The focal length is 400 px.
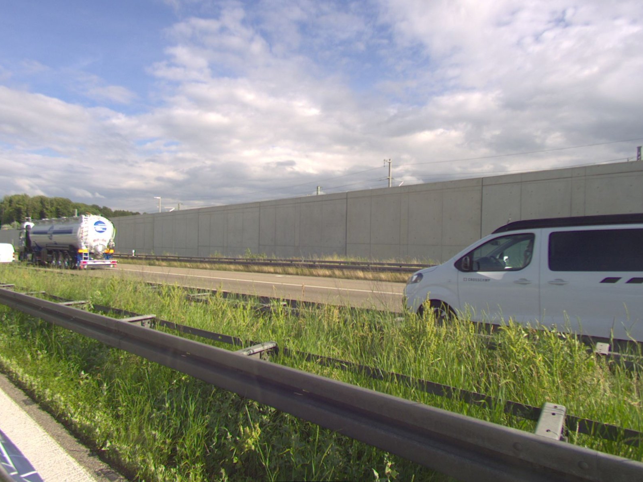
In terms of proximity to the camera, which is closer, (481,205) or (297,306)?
(297,306)

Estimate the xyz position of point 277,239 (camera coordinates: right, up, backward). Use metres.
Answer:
(-3.90, 0.10, -35.28)

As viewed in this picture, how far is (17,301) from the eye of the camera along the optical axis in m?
6.59

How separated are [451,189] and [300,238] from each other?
1315 centimetres

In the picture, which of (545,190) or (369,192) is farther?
(369,192)

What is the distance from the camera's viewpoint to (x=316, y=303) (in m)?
11.7

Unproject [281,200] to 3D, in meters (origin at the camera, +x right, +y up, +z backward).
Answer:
(-3.47, 3.47, -34.90)

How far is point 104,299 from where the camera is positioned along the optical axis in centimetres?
607

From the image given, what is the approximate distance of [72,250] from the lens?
28.1 meters

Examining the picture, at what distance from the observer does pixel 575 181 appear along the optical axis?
827 inches

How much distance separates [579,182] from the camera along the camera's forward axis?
2091 cm

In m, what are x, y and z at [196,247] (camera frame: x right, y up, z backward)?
(-13.62, -0.66, -43.42)

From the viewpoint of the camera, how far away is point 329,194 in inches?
1237

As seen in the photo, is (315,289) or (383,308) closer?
(383,308)

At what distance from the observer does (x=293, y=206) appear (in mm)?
34060

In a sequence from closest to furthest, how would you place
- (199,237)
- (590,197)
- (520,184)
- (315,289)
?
(315,289) → (590,197) → (520,184) → (199,237)

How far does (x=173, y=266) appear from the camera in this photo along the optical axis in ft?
114

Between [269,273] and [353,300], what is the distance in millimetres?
14922

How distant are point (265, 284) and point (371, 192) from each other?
1333 centimetres

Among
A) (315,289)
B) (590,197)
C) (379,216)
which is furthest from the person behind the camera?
(379,216)

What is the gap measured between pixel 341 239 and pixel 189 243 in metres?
21.3

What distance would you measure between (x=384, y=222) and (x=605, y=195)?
12.7 meters

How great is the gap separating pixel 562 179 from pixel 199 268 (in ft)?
83.5
